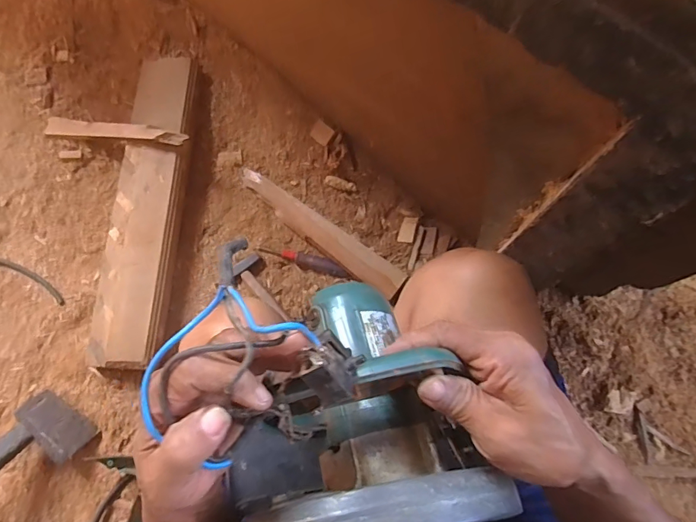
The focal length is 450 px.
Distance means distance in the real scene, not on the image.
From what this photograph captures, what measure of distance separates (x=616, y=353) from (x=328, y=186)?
559 millimetres

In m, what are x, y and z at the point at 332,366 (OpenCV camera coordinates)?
(-0.009, 0.059, 0.253)

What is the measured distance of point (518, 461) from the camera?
285mm

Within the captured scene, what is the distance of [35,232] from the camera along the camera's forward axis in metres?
0.806

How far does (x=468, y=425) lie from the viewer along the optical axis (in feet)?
0.975

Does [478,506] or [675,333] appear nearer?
[478,506]

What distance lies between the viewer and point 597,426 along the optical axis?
2.524 feet

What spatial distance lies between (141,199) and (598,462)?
0.768 metres

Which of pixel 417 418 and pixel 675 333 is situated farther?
pixel 675 333

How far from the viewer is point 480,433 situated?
0.292m

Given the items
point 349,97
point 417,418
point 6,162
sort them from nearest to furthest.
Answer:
point 417,418 < point 349,97 < point 6,162

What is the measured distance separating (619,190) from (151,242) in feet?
2.213

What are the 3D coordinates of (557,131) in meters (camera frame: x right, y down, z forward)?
(0.188, -0.117, 0.432)

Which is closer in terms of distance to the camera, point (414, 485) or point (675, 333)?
point (414, 485)

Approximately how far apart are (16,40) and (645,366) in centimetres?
139.6

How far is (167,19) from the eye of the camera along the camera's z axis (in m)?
0.935

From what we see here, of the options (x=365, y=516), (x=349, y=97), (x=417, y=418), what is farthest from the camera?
(x=349, y=97)

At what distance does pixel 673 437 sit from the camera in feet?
2.542

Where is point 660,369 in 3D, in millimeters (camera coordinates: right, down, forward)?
(499, 175, 781)

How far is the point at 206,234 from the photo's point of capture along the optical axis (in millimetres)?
849

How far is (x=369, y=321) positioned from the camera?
1.314 ft

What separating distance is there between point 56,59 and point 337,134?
2.141 ft

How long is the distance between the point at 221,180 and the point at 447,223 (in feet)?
1.466
